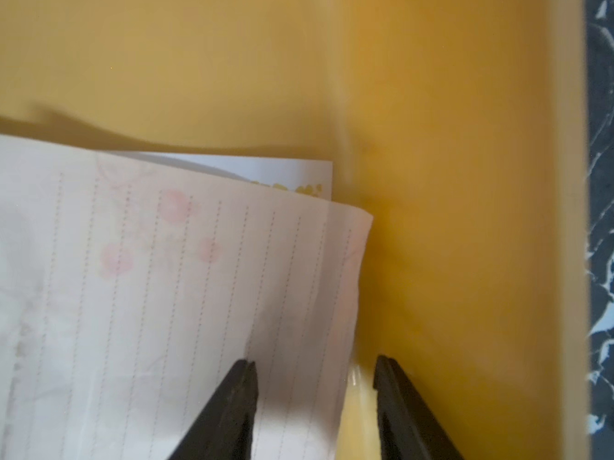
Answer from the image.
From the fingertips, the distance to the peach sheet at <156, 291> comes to 53 mm.
